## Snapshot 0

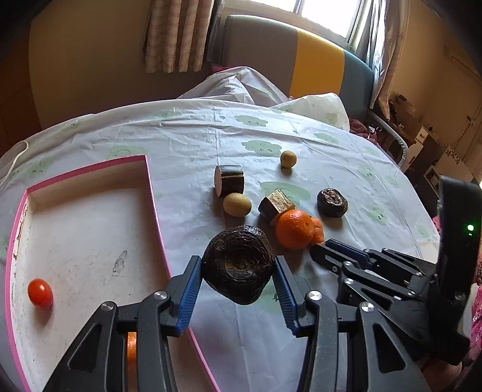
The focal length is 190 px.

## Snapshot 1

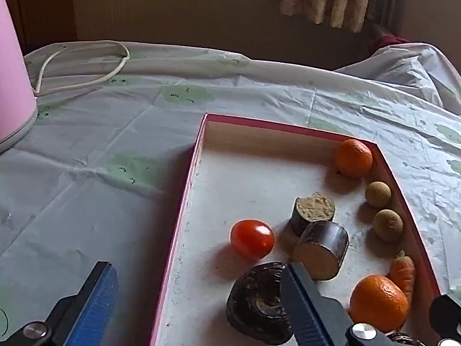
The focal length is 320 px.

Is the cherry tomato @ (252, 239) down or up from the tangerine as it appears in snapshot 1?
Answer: up
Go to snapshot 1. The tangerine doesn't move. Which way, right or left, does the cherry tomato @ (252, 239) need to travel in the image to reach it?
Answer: right
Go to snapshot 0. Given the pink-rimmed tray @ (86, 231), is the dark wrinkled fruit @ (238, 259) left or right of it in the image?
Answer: right
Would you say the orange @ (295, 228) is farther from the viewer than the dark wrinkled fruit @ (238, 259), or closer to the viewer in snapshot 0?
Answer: farther
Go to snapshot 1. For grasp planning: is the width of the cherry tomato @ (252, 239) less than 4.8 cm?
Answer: Yes.
